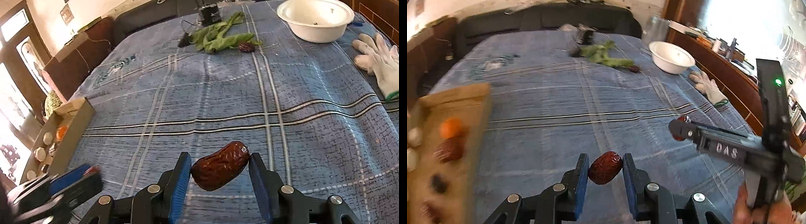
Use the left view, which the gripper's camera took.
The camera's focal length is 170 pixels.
> Next: overall length of the longer red date @ (220, 165).
[a] 4.3 centimetres
[b] 2.5 centimetres
[c] 1.4 centimetres
[d] 0.8 centimetres
a
> Exceeds 1 centimetre in width: the longer red date @ (220, 165)?
[a] Yes
[b] No
a
> how far away is the dark sofa @ (166, 5) from the camera in this shot
[a] 204.9 centimetres
[b] 114.4 centimetres
b
